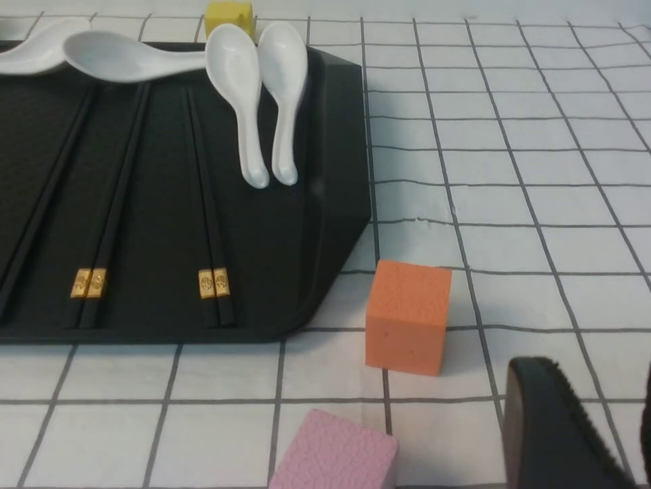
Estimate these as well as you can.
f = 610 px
how far away is the point at (288, 223) from the camera in this shot
Answer in mm. A rough figure will do. 332
What's the z-distance of the point at (151, 144) from the camera in mm? A rough figure will do. 384
What is the distance between the camera and the point at (600, 193) in mm? A rough figure will do. 352
Guess how far the point at (51, 387) is from the lens. Answer in mm. A rough figure will do. 261
